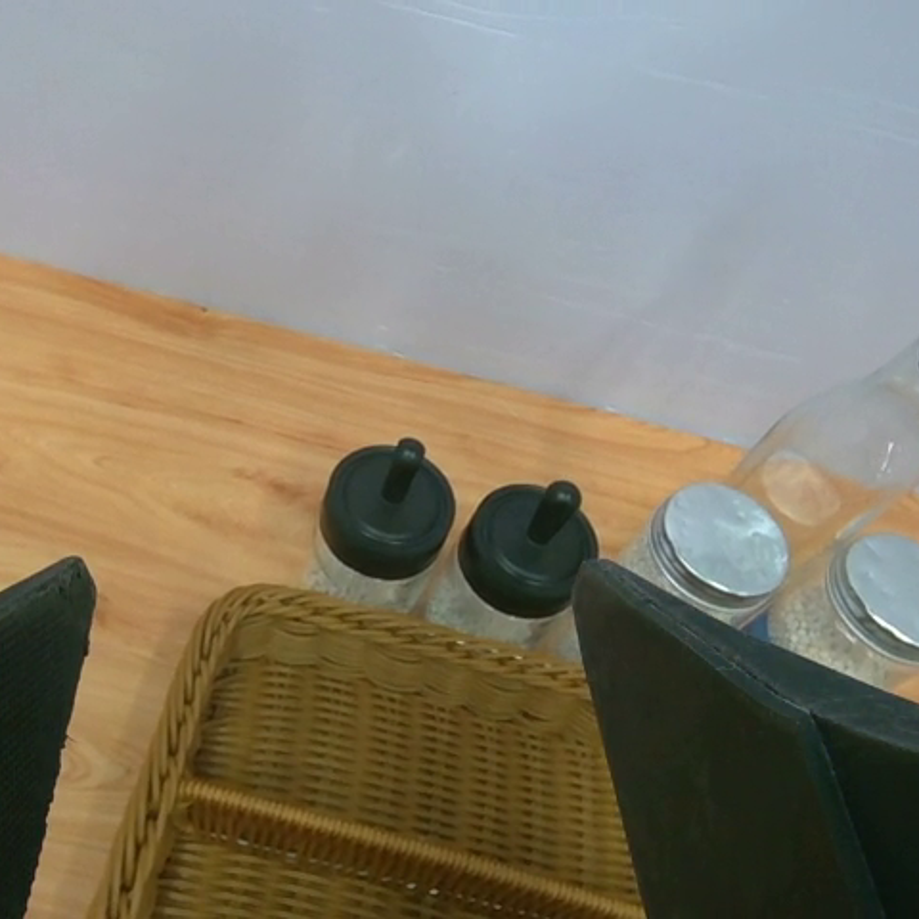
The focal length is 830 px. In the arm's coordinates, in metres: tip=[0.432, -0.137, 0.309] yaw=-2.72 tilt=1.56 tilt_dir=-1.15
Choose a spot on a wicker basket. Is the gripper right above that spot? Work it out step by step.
Wicker basket: pixel (376, 776)
Where the gripper would land: (236, 907)
Error right in the picture ≈ 0.064 m
Error up in the picture ≈ 0.062 m
Picture right, in the arm's axes = (cos(yaw), sin(yaw)) = (cos(-2.72), sin(-2.72)) = (-0.912, -0.409)
Picture up, in the arm's axes = (-sin(yaw), cos(yaw)) = (0.409, -0.912)
Move = error right × picture right + error up × picture up = 0.064 × (-0.912, -0.409) + 0.062 × (0.409, -0.912) = (-0.033, -0.083) m
Target = tip + move = (0.432, -0.137) + (-0.033, -0.083) = (0.399, -0.220) m
Length of the move = √((-0.033)² + (-0.083)²) = 0.089 m
Lined up (within 0.02 m)? 0.089 ≥ 0.02, so no
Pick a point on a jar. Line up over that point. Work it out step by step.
Jar: pixel (872, 613)
Where the gripper would land: (236, 907)
Error right in the picture ≈ 0.246 m
Error up in the picture ≈ 0.092 m
Picture right, in the arm's axes = (cos(yaw), sin(yaw)) = (cos(-2.72), sin(-2.72)) = (-0.912, -0.409)
Picture up, in the arm's axes = (-sin(yaw), cos(yaw)) = (0.409, -0.912)
Move = error right × picture right + error up × picture up = 0.246 × (-0.912, -0.409) + 0.092 × (0.409, -0.912) = (-0.187, -0.185) m
Target = tip + move = (0.432, -0.137) + (-0.187, -0.185) = (0.245, -0.322) m
Length of the move = √((-0.187)² + (-0.185)²) = 0.263 m
Already lined up (within 0.02 m)? 0.263 ≥ 0.02, so no
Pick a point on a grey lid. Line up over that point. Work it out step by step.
Grey lid: pixel (724, 546)
Where the gripper would land: (236, 907)
Error right in the picture ≈ 0.185 m
Error up in the picture ≈ 0.117 m
Picture right, in the arm's axes = (cos(yaw), sin(yaw)) = (cos(-2.72), sin(-2.72)) = (-0.912, -0.409)
Picture up, in the arm's axes = (-sin(yaw), cos(yaw)) = (0.409, -0.912)
Move = error right × picture right + error up × picture up = 0.185 × (-0.912, -0.409) + 0.117 × (0.409, -0.912) = (-0.121, -0.182) m
Target = tip + move = (0.432, -0.137) + (-0.121, -0.182) = (0.311, -0.319) m
Length of the move = √((-0.121)² + (-0.182)²) = 0.219 m
Already lined up (within 0.02 m)? 0.219 ≥ 0.02, so no
